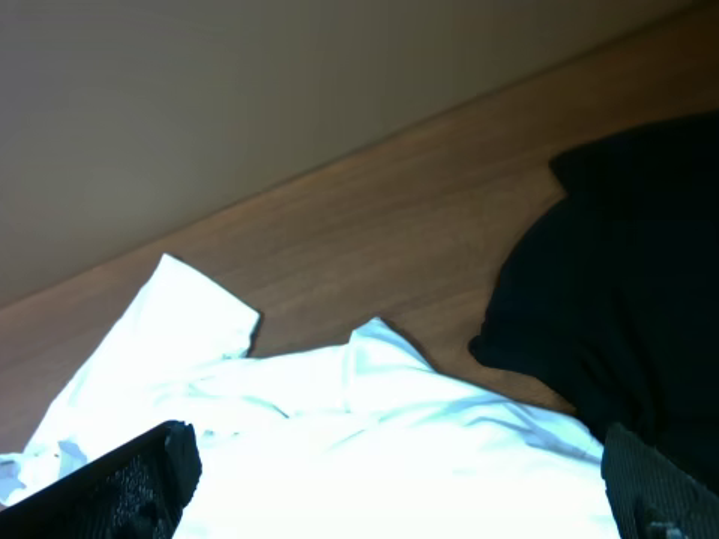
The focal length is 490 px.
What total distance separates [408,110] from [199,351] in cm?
38.1

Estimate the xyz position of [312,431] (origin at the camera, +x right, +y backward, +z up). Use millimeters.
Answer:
(-46, -491, -163)

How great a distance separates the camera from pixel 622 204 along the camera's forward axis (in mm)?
480

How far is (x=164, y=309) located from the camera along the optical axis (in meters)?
0.620

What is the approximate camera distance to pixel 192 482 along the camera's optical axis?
9.8 centimetres

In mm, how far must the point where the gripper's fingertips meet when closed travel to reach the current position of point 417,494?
382

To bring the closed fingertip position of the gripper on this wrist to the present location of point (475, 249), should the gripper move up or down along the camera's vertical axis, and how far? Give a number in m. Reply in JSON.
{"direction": "up", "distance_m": 0.056}

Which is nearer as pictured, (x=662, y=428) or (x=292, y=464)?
(x=662, y=428)

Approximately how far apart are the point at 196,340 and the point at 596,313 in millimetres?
438

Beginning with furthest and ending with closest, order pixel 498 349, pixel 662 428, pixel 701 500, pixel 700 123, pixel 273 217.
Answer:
pixel 273 217
pixel 700 123
pixel 498 349
pixel 662 428
pixel 701 500

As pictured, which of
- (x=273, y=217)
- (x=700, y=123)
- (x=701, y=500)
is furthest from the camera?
(x=273, y=217)

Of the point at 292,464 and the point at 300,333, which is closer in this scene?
the point at 292,464

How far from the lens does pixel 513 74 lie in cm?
59.2

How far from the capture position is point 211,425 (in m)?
0.531

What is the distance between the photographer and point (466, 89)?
1.952 feet

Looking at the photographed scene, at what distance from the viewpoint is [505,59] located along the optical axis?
1.862ft

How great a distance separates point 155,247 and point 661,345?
0.608 m

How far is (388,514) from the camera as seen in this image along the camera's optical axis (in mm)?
435

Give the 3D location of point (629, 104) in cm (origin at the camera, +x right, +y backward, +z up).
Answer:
(31.3, -53.4, 19.2)

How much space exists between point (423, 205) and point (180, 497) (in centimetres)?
49.9

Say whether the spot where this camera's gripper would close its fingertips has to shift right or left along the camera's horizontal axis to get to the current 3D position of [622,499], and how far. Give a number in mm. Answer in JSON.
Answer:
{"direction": "right", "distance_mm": 40}

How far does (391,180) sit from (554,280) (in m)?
0.233

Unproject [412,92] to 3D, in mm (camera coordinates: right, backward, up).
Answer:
(65, -576, 212)

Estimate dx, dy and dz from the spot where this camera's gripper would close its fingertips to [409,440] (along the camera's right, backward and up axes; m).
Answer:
(0.040, -0.362, -0.127)

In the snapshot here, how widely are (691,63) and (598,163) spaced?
0.178 m

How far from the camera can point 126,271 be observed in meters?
0.669
